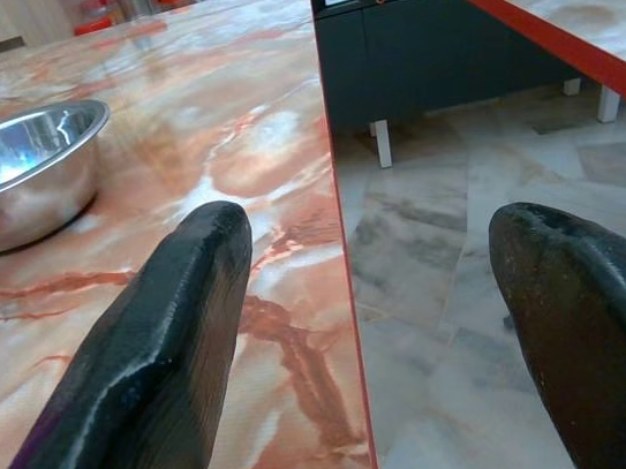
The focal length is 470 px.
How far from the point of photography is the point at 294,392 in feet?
0.43

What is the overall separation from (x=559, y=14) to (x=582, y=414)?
1.083ft

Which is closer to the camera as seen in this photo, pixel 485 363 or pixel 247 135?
pixel 247 135

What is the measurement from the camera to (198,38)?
0.55 m

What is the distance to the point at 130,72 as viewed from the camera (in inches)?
19.53

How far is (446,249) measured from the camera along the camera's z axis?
1.30 m

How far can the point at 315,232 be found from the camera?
7.44 inches

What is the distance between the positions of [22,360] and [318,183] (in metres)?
0.14

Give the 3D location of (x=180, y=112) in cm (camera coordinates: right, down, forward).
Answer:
(-10.2, -9.3, 34.9)

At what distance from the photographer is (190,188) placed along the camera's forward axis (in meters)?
0.24

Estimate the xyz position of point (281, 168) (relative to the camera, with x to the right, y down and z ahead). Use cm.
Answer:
(-1.7, -3.4, 23.8)

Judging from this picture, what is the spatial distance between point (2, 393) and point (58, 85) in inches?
18.61

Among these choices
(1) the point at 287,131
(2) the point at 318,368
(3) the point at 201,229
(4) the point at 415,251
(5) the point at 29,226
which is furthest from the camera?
(4) the point at 415,251

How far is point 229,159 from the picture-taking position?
10.23 inches

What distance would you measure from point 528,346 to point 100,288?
16.3cm

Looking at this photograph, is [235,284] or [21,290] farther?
[21,290]

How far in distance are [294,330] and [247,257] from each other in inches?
2.40

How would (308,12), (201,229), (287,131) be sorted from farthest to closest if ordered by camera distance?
(308,12) > (287,131) > (201,229)

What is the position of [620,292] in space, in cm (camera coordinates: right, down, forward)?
(4.1, 0.8, 6.2)

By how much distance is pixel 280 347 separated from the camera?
5.68 inches

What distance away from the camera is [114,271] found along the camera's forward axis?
19.5 cm

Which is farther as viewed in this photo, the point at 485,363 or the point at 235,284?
the point at 485,363

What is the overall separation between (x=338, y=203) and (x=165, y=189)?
101mm
